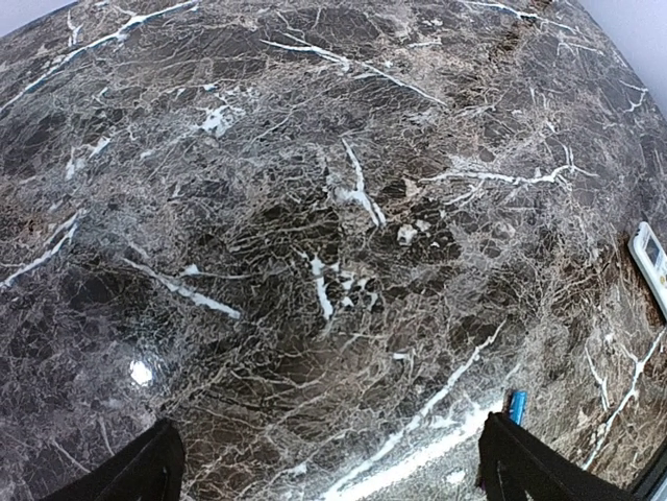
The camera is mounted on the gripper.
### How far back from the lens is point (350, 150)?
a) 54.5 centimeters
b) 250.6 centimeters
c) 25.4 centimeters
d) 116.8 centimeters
c) 25.4 centimeters

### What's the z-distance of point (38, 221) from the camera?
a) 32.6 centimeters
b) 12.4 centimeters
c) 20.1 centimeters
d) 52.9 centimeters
c) 20.1 centimeters

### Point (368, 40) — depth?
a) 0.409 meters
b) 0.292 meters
b) 0.292 meters

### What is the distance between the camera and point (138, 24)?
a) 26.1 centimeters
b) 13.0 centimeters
a) 26.1 centimeters

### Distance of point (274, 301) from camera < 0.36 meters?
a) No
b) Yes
b) Yes

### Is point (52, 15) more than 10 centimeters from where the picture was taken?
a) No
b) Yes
b) Yes

